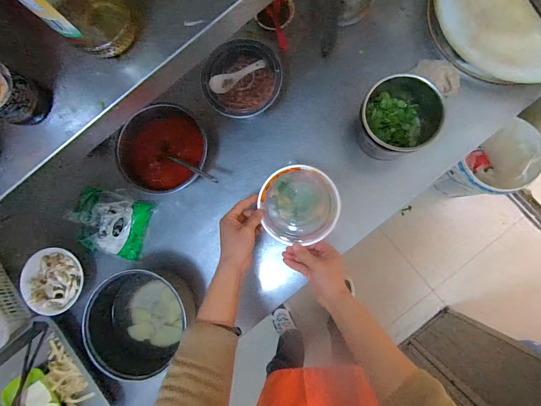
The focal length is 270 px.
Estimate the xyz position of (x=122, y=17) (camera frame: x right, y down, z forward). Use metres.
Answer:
(-0.138, -0.173, 0.255)

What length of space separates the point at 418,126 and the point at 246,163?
393 millimetres

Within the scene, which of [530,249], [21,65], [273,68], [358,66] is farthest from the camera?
[530,249]

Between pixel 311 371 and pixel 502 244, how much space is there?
45.89 inches

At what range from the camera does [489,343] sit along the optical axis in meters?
0.954

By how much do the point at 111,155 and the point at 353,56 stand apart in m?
0.595

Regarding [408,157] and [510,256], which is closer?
[408,157]

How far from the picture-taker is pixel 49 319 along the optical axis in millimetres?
588

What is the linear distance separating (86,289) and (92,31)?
1.908ft

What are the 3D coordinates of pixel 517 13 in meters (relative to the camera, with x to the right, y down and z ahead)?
(0.518, -0.397, 0.573)

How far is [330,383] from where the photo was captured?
768 millimetres

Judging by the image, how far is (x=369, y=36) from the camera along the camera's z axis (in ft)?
2.128

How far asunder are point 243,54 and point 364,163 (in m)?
0.366

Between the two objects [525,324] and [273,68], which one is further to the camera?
[525,324]

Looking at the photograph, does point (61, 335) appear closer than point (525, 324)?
Yes

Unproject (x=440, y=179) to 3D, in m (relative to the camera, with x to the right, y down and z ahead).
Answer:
(0.753, -0.102, 1.208)

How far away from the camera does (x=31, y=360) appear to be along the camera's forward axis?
605 mm

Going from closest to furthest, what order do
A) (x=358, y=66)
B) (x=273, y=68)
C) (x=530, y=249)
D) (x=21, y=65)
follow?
(x=21, y=65) → (x=273, y=68) → (x=358, y=66) → (x=530, y=249)

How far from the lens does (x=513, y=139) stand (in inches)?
42.81

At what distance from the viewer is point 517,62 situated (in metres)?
0.578

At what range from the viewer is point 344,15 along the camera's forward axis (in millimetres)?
615

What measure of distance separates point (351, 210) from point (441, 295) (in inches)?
43.15

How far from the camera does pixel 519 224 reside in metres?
1.302
